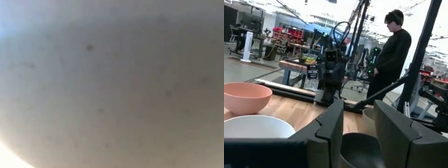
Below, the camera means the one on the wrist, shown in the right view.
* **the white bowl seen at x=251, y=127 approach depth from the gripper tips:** 8 in.
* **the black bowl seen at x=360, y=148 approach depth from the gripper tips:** 10 in.
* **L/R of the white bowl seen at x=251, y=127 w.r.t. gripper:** Left.
